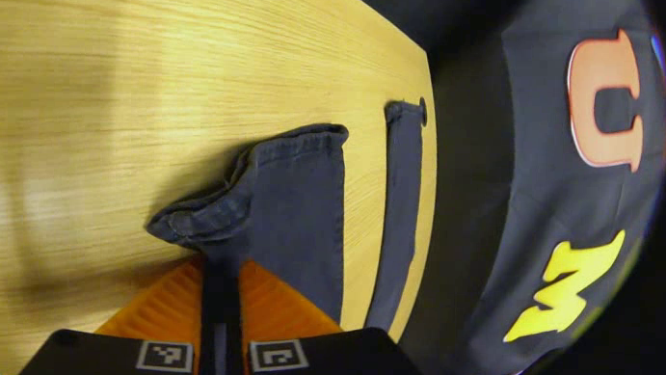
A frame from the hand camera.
Need depth of point x=99, y=261 from the camera.
[A] 9.7 centimetres
[B] 6.7 centimetres

[A]

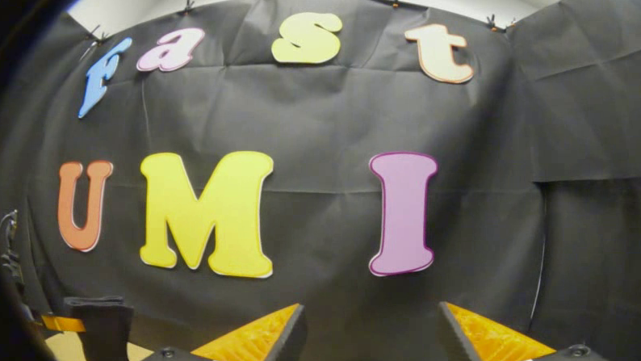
Need depth of point x=259, y=150 from the camera.
[A] 118.1 centimetres
[B] 40.6 centimetres
[C] 82.7 centimetres
[D] 57.9 centimetres

[D]

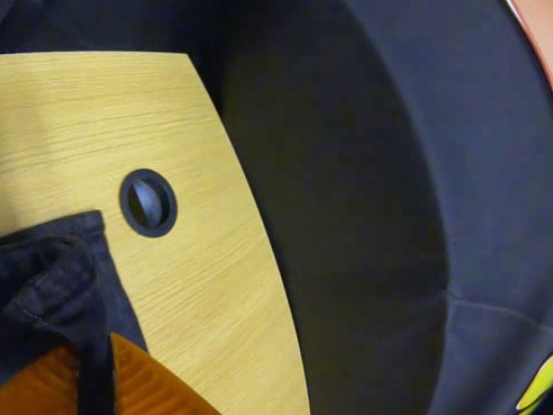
Need depth of point x=88, y=240 from the camera.
[A] 20.7 centimetres
[B] 35.9 centimetres
[C] 107.8 centimetres
[D] 62.2 centimetres

[A]

